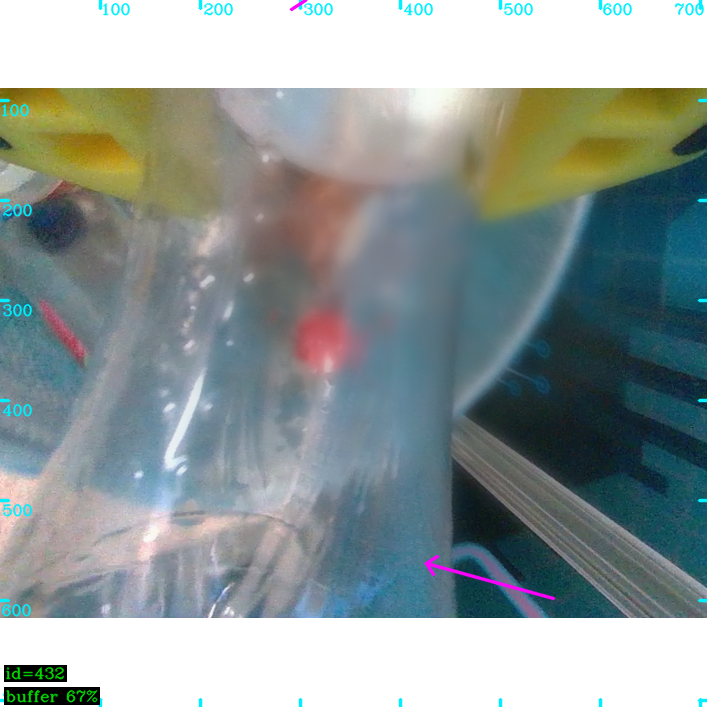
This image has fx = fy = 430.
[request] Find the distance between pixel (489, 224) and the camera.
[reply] 21.4 centimeters
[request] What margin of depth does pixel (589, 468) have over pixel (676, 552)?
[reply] 6.3 centimeters
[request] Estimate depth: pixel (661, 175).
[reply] 26.3 centimeters
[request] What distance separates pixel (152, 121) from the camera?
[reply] 6.3 centimeters
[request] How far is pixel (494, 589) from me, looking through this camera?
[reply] 36.9 centimeters
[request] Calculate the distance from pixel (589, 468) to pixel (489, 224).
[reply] 27.4 centimeters
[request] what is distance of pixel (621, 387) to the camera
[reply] 32.8 centimeters
